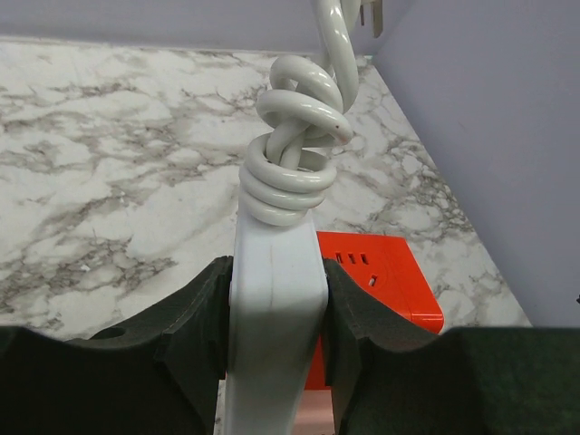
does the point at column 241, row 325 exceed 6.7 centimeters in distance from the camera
Yes.
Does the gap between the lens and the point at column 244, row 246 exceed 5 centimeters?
Yes.
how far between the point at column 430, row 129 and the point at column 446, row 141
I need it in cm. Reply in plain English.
The point at column 430, row 129 and the point at column 446, row 141 sit about 4.6 centimeters from each other.
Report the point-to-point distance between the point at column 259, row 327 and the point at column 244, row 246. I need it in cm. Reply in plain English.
The distance from the point at column 259, row 327 to the point at column 244, row 246 is 2.7 centimeters.
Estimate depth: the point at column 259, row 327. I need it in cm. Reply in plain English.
In this image, the depth of the point at column 259, row 327 is roughly 11.2 centimeters.
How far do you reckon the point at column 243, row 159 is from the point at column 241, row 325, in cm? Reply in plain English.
The estimated distance from the point at column 241, row 325 to the point at column 243, row 159 is 42.2 centimeters.
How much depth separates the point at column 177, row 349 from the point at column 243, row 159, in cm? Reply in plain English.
Taking the point at column 177, row 349 as the reference, the point at column 243, row 159 is farther away by 43.6 centimeters.
